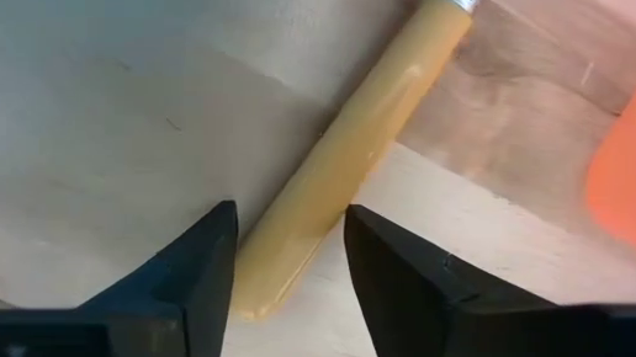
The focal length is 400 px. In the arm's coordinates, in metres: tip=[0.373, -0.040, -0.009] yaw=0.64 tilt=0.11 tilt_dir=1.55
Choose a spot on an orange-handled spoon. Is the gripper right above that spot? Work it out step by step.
Orange-handled spoon: pixel (355, 148)
Going straight down, the gripper lands at: (299, 224)
Offset right in the picture ≈ 0.012 m
Offset up in the picture ≈ 0.022 m
Picture right, in the arm's axes = (cos(yaw), sin(yaw)) = (cos(0.64), sin(0.64)) = (0.802, 0.597)
Picture up, in the arm's axes = (-sin(yaw), cos(yaw)) = (-0.597, 0.802)
Move = offset right · picture right + offset up · picture up = 0.012 · (0.802, 0.597) + 0.022 · (-0.597, 0.802) = (-0.004, 0.025) m
New position = tip + move = (0.373, -0.040) + (-0.004, 0.025) = (0.369, -0.015) m
Distance to move = √((-0.004)² + 0.025²) = 0.025 m
Lined up (within 0.02 m)? 0.025 ≥ 0.02, so no
